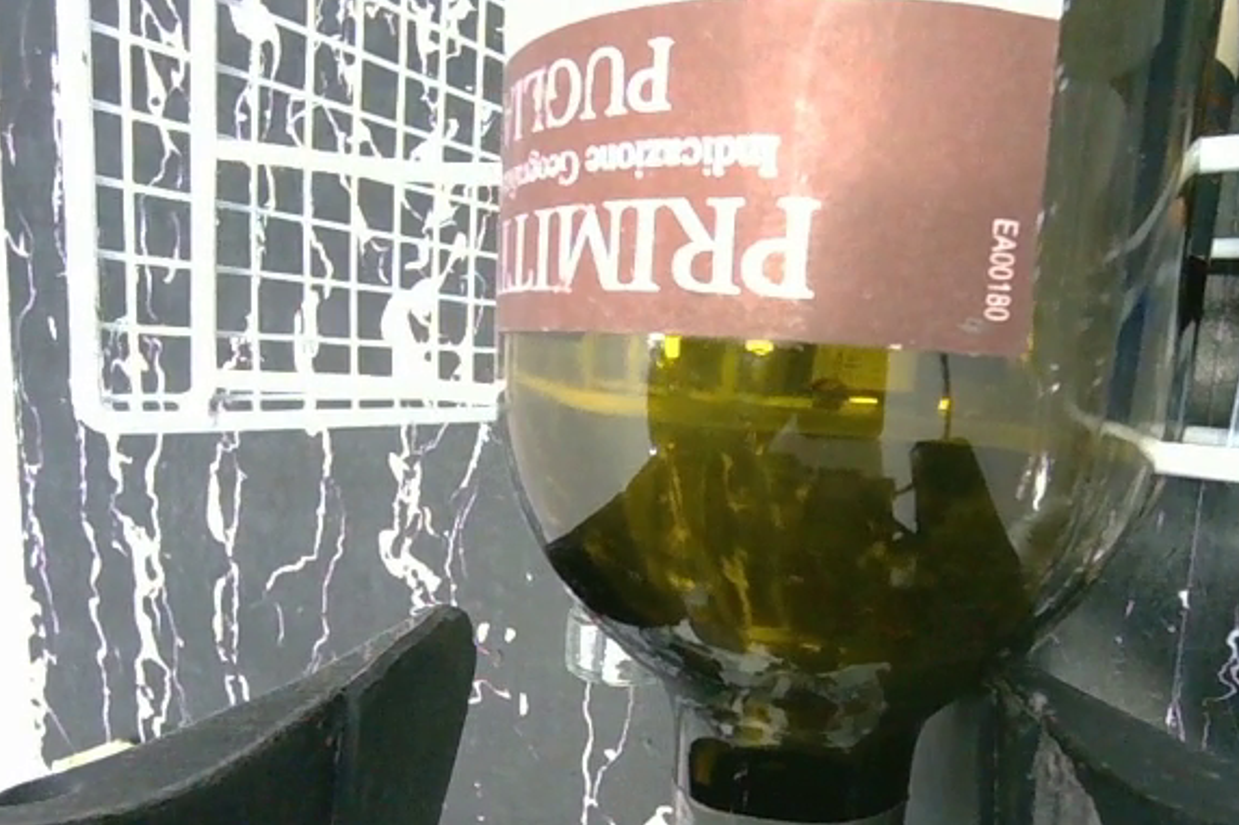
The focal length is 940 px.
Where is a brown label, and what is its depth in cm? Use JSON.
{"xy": [776, 150], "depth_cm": 7.6}
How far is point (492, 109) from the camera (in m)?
0.300
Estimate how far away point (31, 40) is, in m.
0.407
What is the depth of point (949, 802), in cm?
12.1
